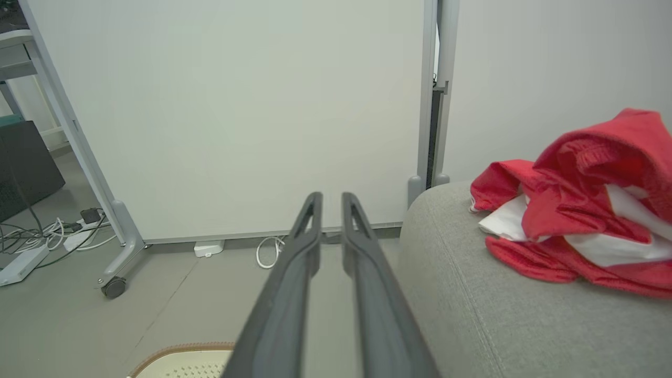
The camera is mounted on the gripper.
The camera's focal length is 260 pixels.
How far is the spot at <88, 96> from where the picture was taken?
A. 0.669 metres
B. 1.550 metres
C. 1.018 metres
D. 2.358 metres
A
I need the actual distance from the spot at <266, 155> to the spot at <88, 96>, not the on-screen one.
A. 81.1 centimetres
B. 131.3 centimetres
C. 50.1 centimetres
C
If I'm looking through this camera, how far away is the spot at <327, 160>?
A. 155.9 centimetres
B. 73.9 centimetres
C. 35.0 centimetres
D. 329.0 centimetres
B
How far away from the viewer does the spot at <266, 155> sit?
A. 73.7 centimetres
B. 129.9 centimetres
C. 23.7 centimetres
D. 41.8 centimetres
A
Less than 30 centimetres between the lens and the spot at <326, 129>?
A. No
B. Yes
A
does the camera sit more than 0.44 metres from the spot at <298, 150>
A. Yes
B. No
A
